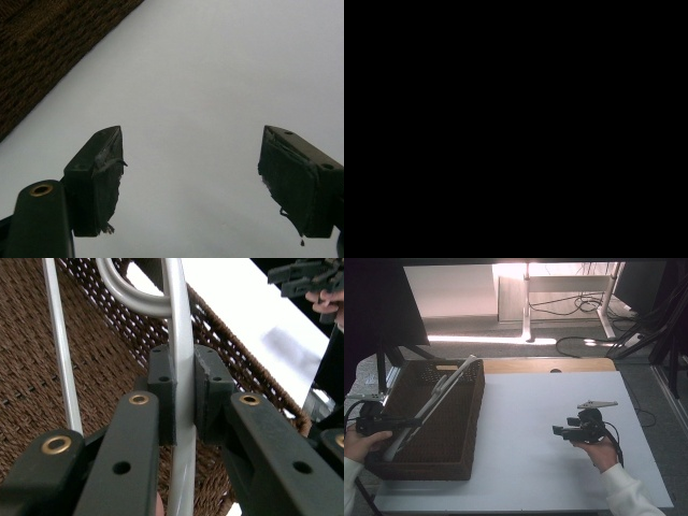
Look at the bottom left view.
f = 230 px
1. What's the z-distance of the point at (154,306) from the camera? Use centimetres. Roughly is fine.
11 centimetres
2. am i right that the point at (288,328) is further from camera than the point at (100,414)
Answer yes or no.
yes
3. What depth does the camera see the point at (185,410) at? Use centimetres. Roughly is fine.
10 centimetres
4. Estimate depth: the point at (89,364). Use centimetres. Roughly is fine.
26 centimetres
5. How far is the point at (23,274) away from the point at (100,414)? Use centimetres. Roughly is fine.
19 centimetres
6. Range to the point at (23,274)? Use centimetres. Roughly is fine.
27 centimetres
7. Can you tell how far the point at (132,380) is from the camera? Use centimetres. Roughly is fine.
28 centimetres
